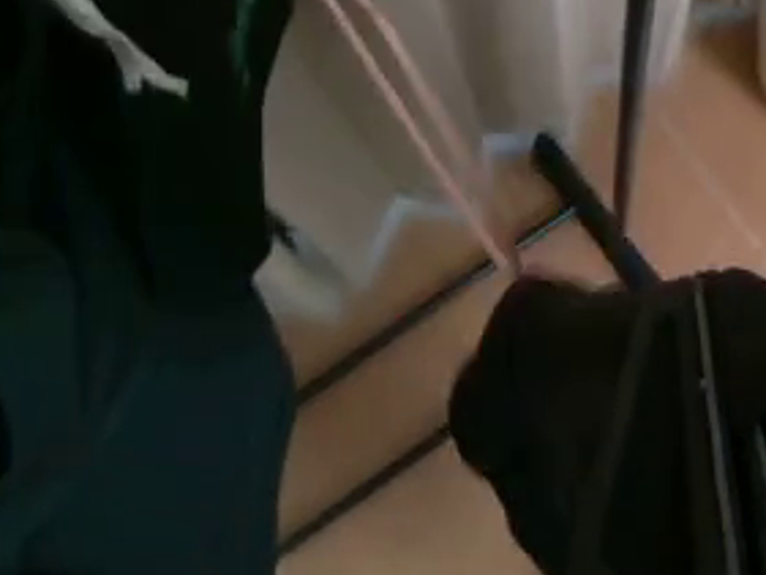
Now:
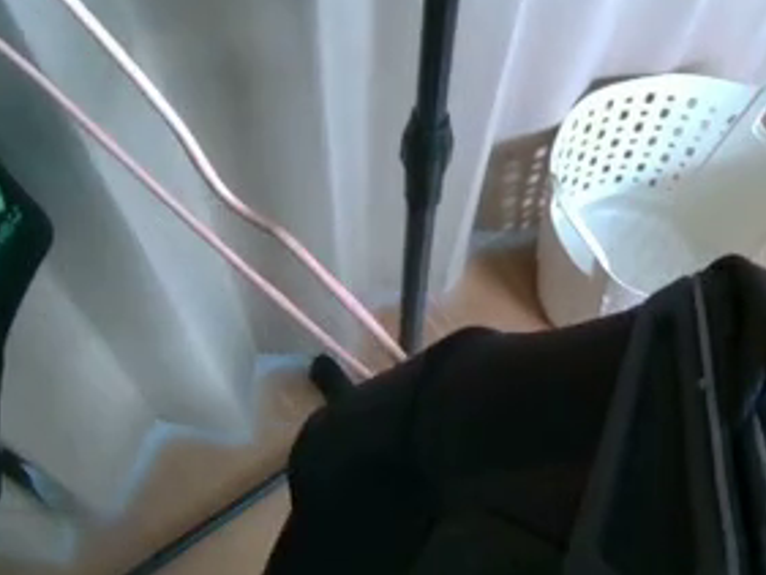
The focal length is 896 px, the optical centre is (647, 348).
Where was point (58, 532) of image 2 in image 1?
[324, 292]
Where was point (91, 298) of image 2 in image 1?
[327, 74]
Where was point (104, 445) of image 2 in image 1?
[354, 215]
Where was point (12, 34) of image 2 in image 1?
out of view
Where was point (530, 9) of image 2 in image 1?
out of view
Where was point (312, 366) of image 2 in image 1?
[534, 146]
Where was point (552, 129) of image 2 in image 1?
out of view
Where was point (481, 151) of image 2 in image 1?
out of view
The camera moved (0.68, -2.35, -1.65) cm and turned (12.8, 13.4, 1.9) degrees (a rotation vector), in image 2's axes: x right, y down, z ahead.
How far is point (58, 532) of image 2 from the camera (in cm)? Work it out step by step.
Match in image 1: (324, 292)
Lens distortion: small
With the camera's turn undone = (324, 292) rotated by (-12.8, -13.4, -1.9) degrees = (54, 516)
Disparity in y = 516 - 532 = -16 px
Pixels from centre = 516 - 348 = 168 px
Depth = (focal length * move down - pixels from centre * move ahead) / disparity = (896 * (-2.35) - 168 * (-1.65)) / (-16) = (-2105.6 - (-277.2)) / (-16) = -1828.4 / (-16) = 114.3 cm
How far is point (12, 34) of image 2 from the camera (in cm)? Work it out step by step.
Match in image 1: out of view, so can't triangulate
Depth by eye ≈ 53.4 cm
